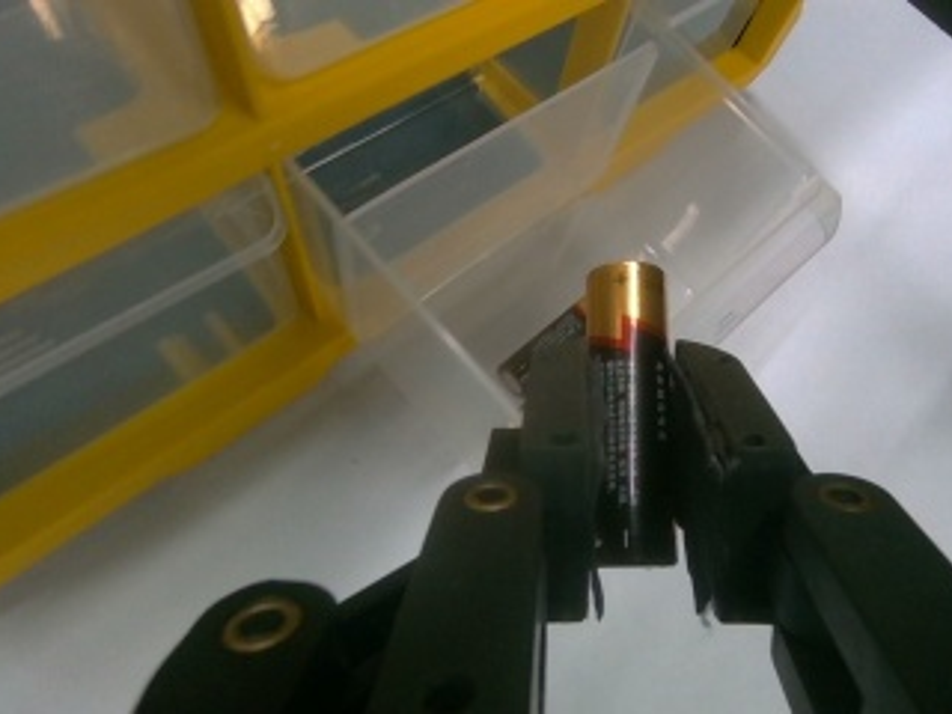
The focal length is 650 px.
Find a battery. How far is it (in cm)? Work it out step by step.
Position in the image: (626, 337)
Endpoints: (625, 262), (637, 563)
Span in pixels = sqrt((637 - 625)^2 + (563 - 262)^2) = 301 px
True span ≈ 4.1 cm
Depth = focal length * true span / span in pixels = 650 * 4.1 / 301 = 8.9 cm
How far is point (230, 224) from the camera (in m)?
0.14
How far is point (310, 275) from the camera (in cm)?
18.9
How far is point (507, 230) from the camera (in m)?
0.24
